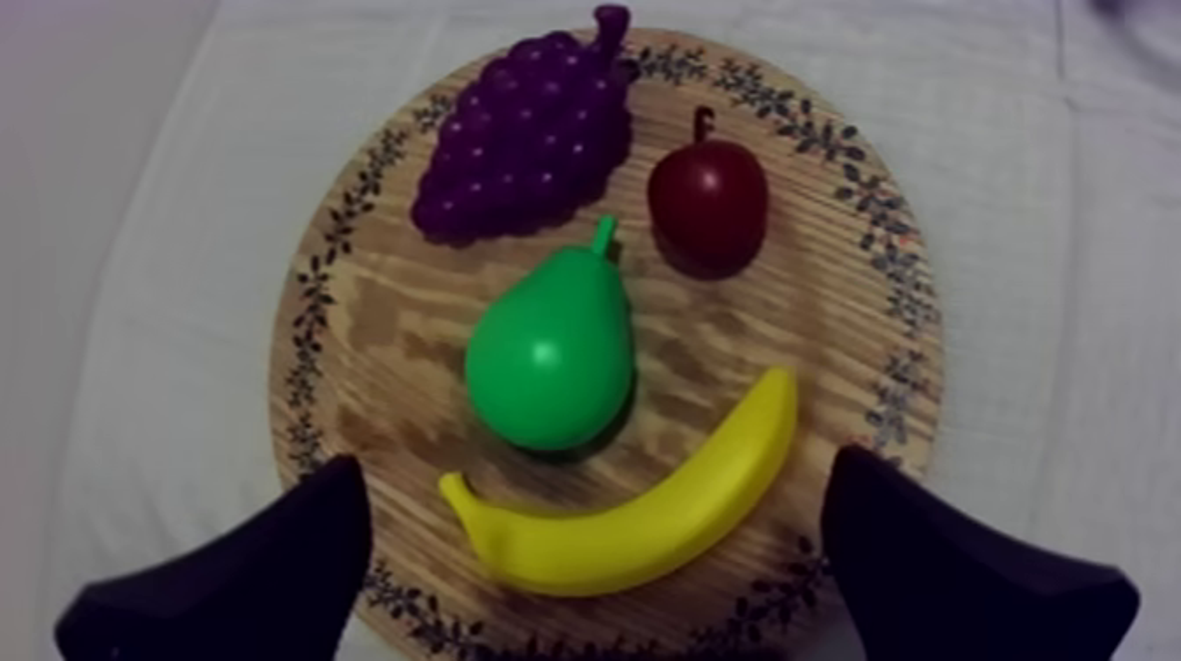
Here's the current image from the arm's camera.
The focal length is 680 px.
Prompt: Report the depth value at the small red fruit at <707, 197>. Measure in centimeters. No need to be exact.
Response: ~26 centimeters

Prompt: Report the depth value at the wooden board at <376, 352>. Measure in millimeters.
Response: ~334 millimeters

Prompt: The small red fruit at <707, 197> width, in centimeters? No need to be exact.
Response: ~5 centimeters

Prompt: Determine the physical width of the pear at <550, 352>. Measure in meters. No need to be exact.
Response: ~0.06 meters

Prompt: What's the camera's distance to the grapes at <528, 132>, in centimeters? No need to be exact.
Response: ~28 centimeters

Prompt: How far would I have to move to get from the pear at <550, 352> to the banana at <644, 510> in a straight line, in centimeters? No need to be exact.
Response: ~7 centimeters

